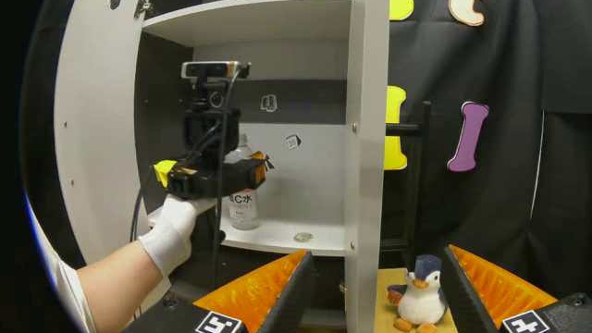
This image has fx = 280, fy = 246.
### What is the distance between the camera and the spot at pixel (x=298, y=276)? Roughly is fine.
13 cm.

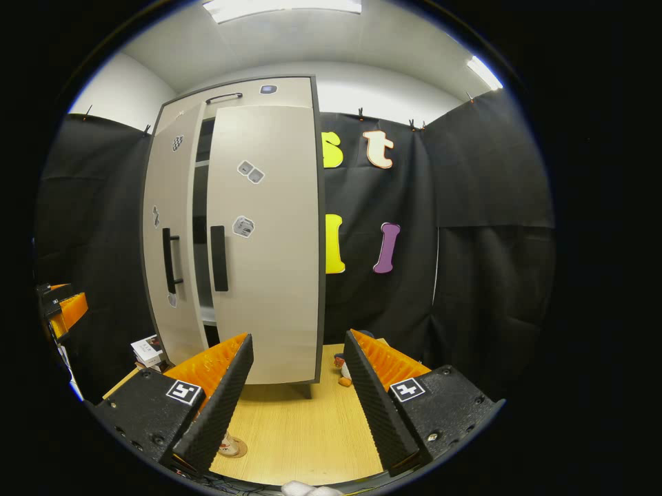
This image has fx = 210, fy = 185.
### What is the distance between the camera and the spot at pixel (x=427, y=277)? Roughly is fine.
111 cm.

